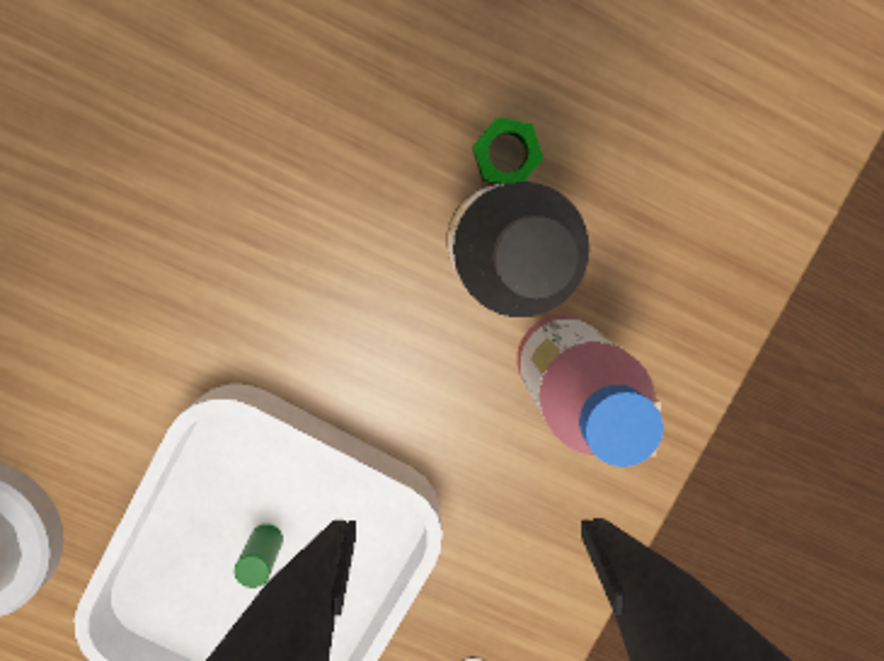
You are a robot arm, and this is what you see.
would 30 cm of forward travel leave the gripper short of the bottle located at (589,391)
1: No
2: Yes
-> 1
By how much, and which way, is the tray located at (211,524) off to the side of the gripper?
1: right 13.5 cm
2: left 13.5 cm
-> 2
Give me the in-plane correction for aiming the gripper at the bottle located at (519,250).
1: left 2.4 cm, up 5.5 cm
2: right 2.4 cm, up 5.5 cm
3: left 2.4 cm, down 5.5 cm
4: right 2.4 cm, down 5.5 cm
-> 2
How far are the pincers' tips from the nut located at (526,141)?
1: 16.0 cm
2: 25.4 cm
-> 2
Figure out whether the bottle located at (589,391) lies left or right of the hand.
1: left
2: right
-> 2
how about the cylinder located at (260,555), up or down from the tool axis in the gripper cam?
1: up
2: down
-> 2
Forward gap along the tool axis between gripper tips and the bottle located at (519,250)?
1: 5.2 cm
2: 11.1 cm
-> 2
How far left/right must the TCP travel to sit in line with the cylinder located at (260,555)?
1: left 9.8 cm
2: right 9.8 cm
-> 1
